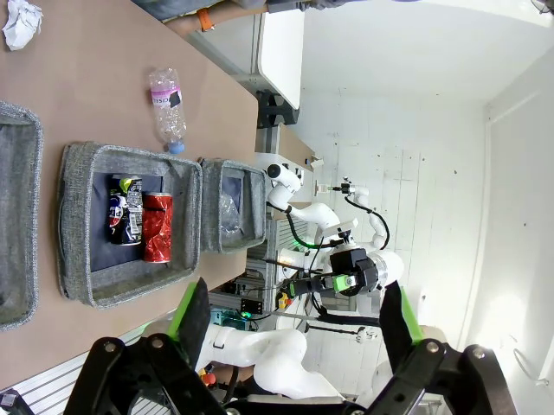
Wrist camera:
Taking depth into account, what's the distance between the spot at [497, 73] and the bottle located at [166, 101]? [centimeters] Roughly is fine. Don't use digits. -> Three hundred nine centimetres
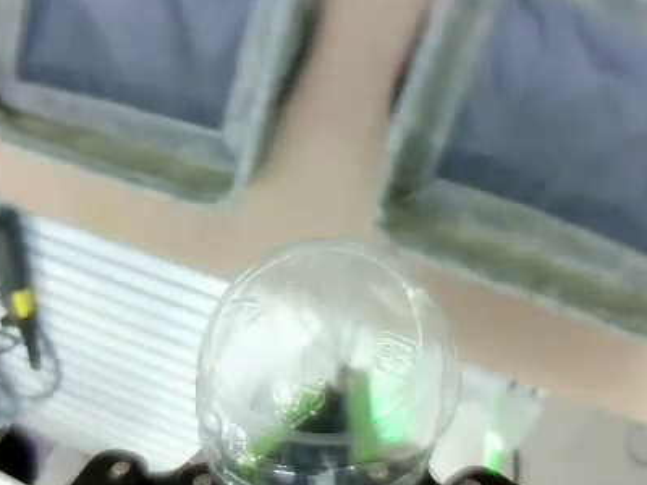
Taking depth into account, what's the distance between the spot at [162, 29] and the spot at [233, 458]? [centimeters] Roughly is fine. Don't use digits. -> Forty-one centimetres
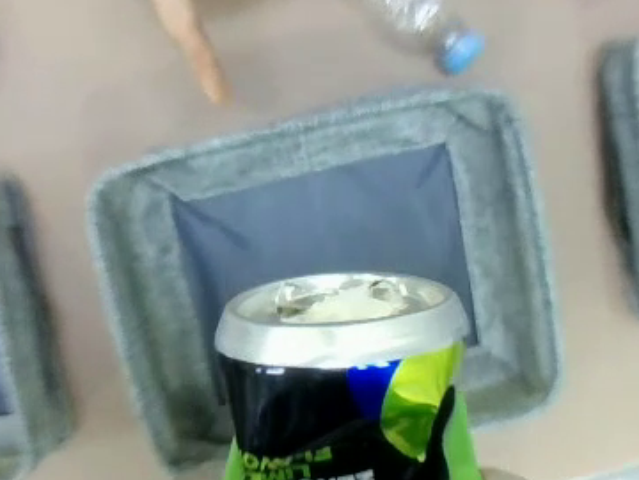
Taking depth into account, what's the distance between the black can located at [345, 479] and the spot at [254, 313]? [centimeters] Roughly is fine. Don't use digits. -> Three centimetres
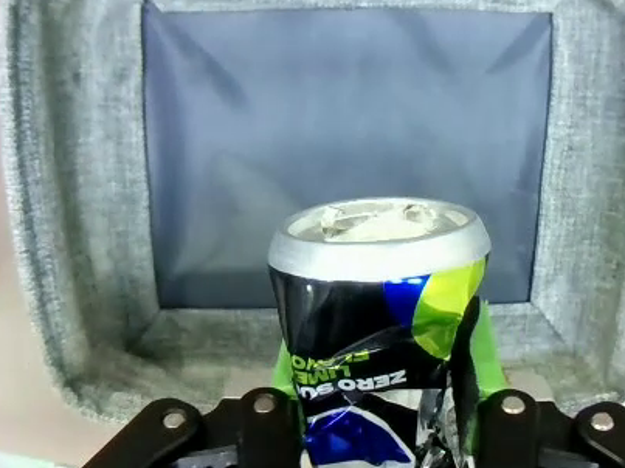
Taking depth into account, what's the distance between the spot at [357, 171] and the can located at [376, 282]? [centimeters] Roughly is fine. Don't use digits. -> Eighteen centimetres
